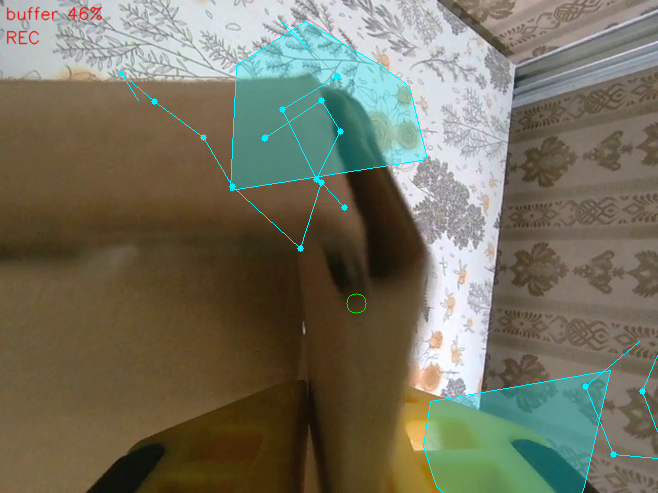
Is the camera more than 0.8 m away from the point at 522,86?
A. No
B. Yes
A.
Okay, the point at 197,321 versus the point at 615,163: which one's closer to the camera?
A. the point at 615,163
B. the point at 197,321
B.
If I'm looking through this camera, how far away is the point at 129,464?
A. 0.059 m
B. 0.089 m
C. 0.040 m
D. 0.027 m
A.
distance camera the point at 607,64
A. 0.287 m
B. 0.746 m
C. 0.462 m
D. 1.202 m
C.
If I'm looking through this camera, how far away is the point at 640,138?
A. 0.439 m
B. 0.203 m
A.
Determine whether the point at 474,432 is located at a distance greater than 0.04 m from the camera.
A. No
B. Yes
B.
